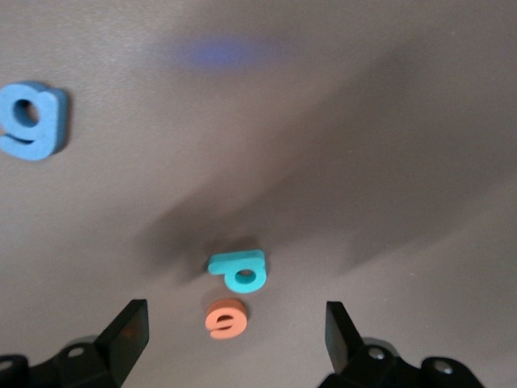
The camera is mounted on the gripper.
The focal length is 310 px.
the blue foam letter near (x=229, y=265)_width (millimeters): 26
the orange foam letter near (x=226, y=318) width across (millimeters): 24
